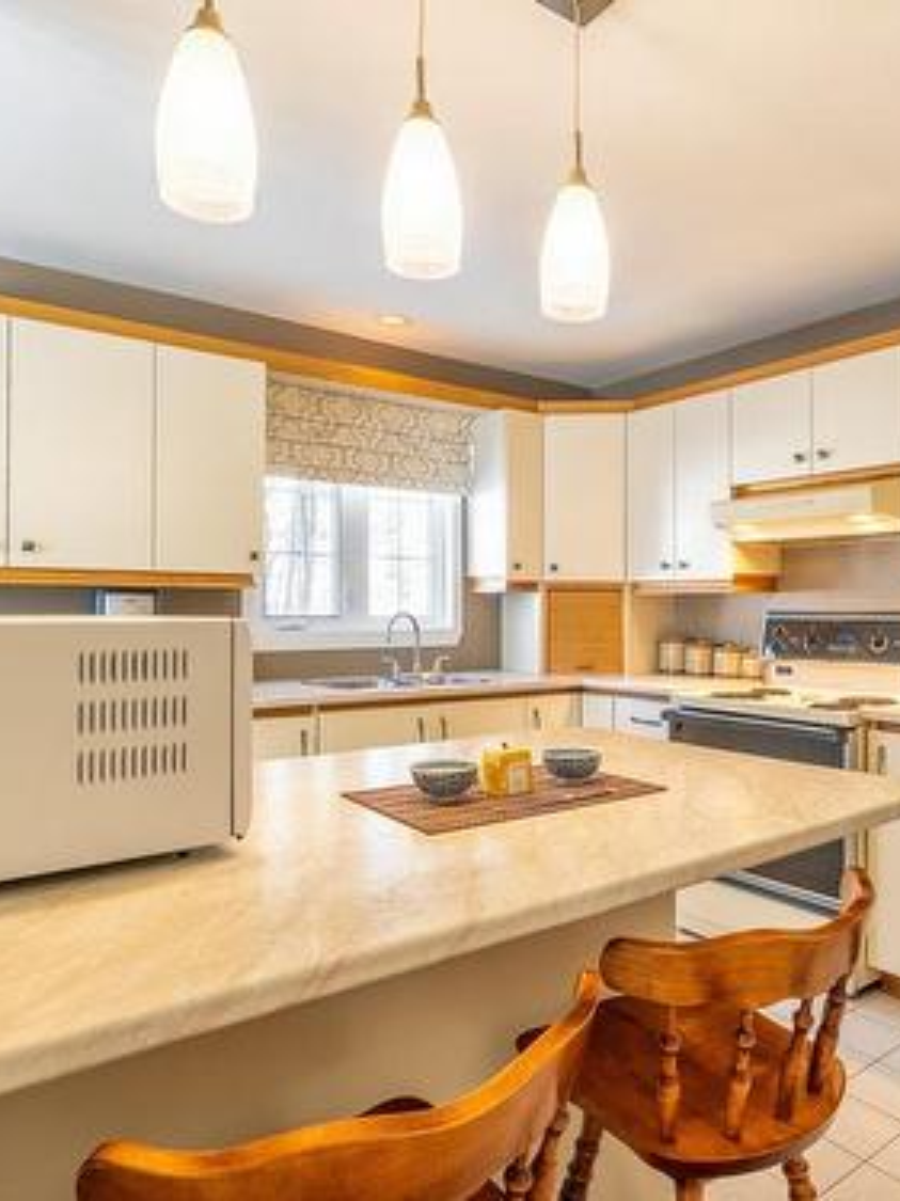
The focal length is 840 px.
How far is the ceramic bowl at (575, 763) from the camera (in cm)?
149.1
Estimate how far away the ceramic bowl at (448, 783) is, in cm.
136.0
